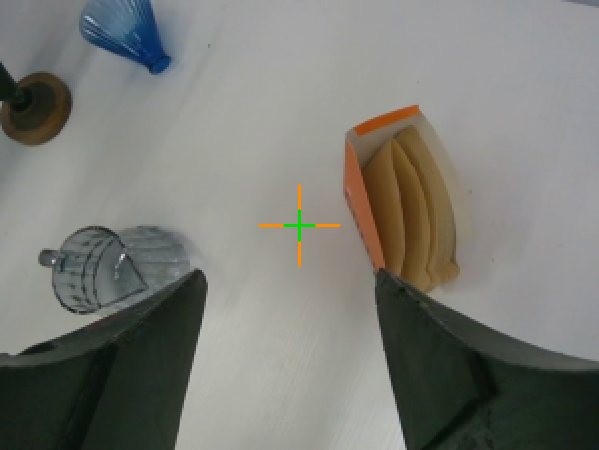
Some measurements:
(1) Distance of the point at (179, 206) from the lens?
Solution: ~413 mm
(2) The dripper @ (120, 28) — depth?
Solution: ~434 mm
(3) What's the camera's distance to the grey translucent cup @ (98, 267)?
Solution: ~367 mm
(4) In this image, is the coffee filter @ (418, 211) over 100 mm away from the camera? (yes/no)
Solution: yes
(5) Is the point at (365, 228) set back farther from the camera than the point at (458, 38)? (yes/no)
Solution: no
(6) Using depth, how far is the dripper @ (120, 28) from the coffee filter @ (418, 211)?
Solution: ~411 mm
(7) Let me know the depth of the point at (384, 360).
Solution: ~337 mm
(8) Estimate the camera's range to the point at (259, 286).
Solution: ~375 mm
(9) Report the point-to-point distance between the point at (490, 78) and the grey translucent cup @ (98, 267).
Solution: ~442 mm
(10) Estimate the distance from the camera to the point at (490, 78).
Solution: ~372 mm
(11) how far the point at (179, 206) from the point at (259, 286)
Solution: ~132 mm
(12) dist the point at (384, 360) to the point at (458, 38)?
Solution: ~341 mm
